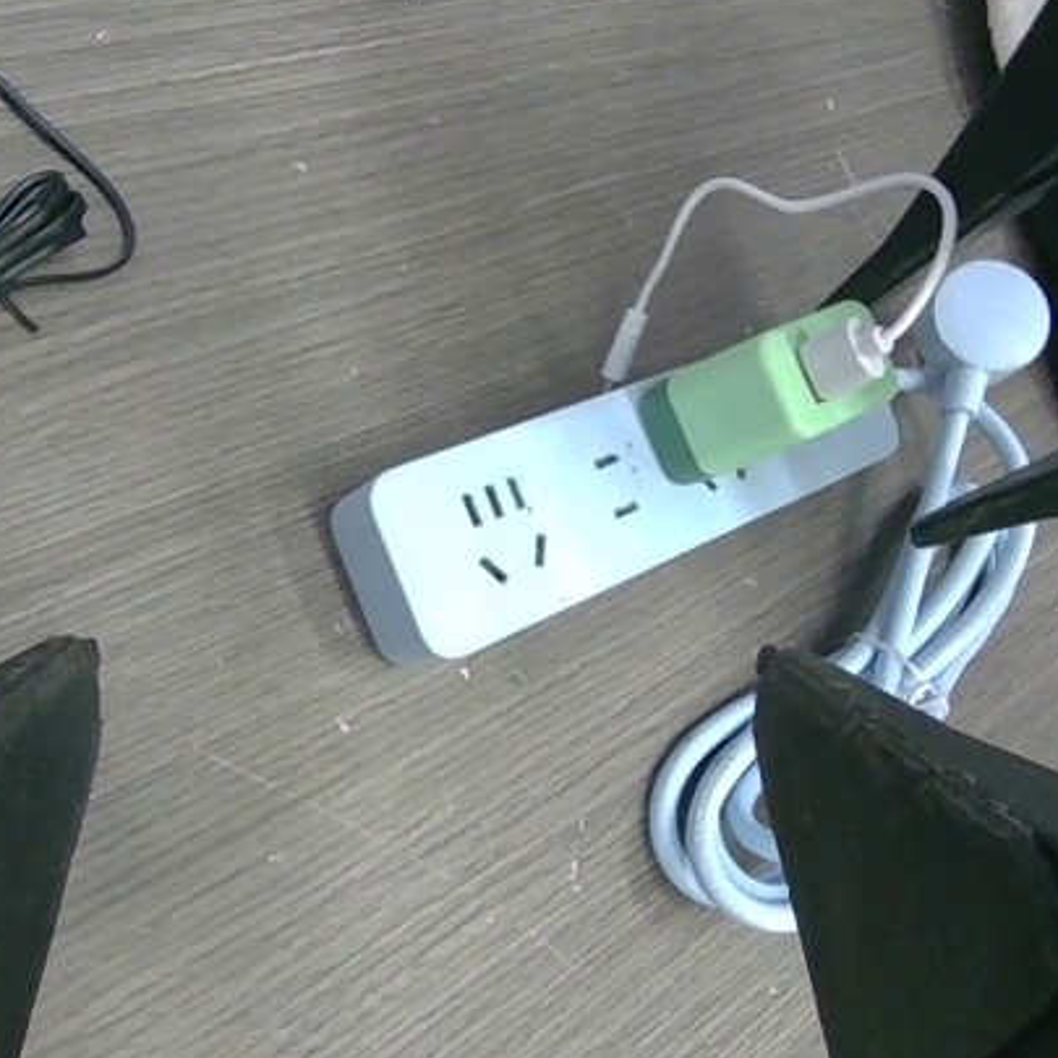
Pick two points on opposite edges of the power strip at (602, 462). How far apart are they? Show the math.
Actual size ≈ 4.3 cm
Opposite edges: (576, 406), (651, 567)
Size in the image = √((651 − 576)² + (567 − 406)²) = 178 px
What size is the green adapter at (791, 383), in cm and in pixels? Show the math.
Actual size ≈ 5.6 cm
Opposite edges: (651, 444), (875, 348)
Size in the image = √((875 − 651)² + (444 − 348)²) = 244 px
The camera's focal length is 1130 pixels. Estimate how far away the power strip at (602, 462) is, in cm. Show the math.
Distance = focal length × actual size ÷ size in the image = 1130 × 4.3 ÷ 178 = 27.3 cm
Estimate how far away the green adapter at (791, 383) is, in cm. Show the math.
Distance = focal length × actual size ÷ size in the image = 1130 × 5.6 ÷ 244 = 25.9 cm
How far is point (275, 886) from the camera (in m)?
0.243
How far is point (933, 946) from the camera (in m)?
0.097
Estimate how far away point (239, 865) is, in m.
0.239
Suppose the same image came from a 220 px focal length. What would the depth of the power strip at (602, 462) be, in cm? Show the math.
Distance = focal length × actual size ÷ size in the image = 220 × 4.3 ÷ 178 = 5.3 cm
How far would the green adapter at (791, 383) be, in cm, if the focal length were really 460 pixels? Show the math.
Distance = focal length × actual size ÷ size in the image = 460 × 5.6 ÷ 244 = 10.6 cm
